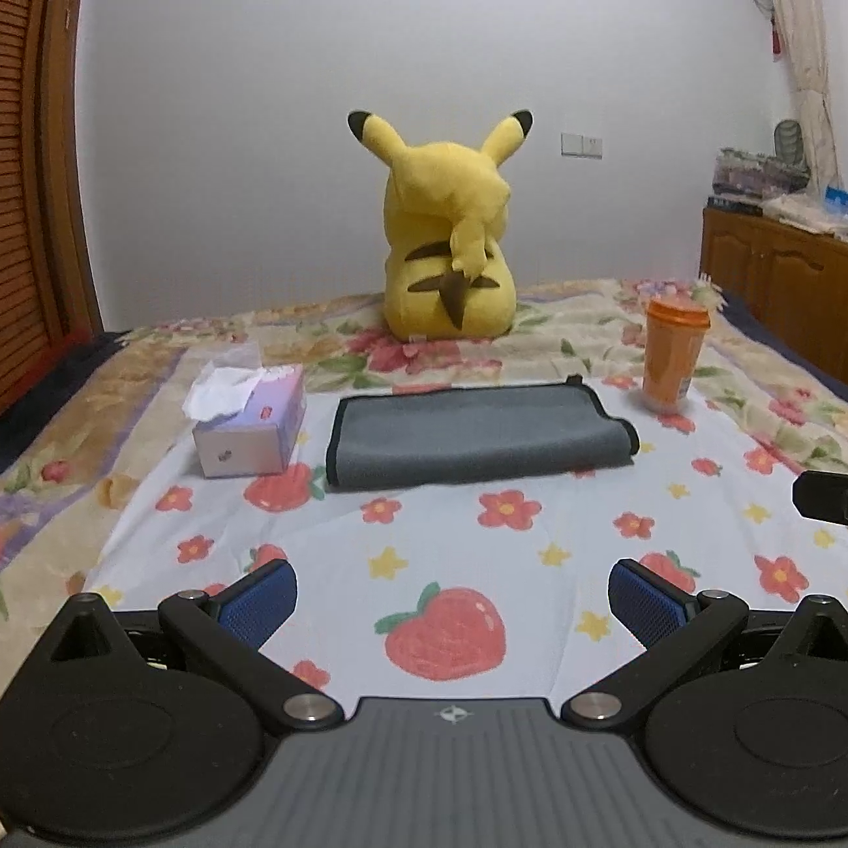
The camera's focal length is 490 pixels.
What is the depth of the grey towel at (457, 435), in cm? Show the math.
Actual size ≈ 28.8 cm
Edges: (327, 448), (625, 419)
Apparent size = √((625 − 327)² + (448 − 419)²) = 299 px
Distance = focal length × actual size ÷ apparent size = 490 × 28.8 ÷ 299 = 47.2 cm
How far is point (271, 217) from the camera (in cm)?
148.2
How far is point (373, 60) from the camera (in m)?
1.244
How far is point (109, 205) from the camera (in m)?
1.303
